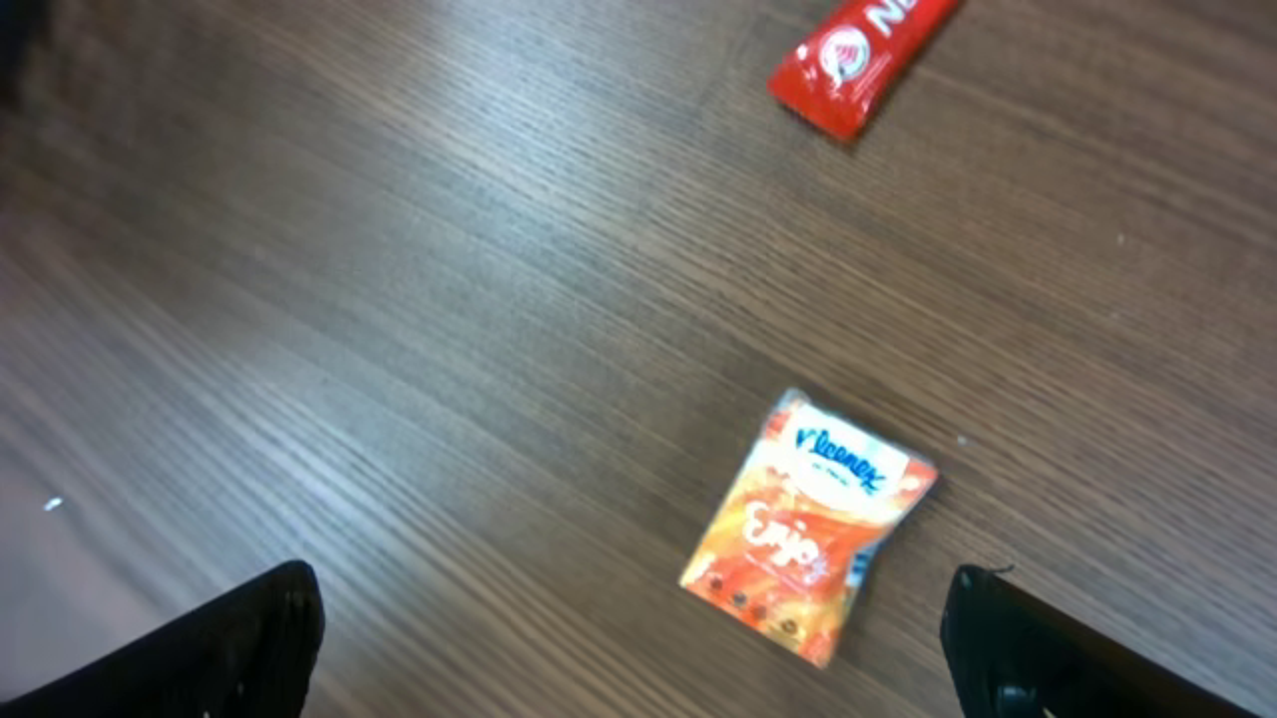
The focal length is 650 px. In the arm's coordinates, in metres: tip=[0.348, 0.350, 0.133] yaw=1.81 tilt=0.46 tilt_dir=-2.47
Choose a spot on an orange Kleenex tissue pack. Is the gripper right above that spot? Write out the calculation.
Orange Kleenex tissue pack: at (831, 485)
Where the gripper would land: (714, 449)
Gap right in the image ≈ 0.038 m
Gap up in the image ≈ -0.005 m
Image right, in the arm's axes = (cos(yaw), sin(yaw)) = (cos(1.81), sin(1.81)) = (-0.237, 0.972)
Image up, in the arm's axes = (-sin(yaw), cos(yaw)) = (-0.972, -0.237)
Move = gap right × image right + gap up × image up = 0.038 × (-0.237, 0.972) + (-0.005) × (-0.972, -0.237) = (-0.004, 0.038) m
Goal = tip + move = (0.348, 0.350) + (-0.004, 0.038) = (0.344, 0.388) m
Length of the move = √((-0.004)² + 0.038²) = 0.038 m
Lined up (within 0.02 m)? 0.038 ≥ 0.02, so no
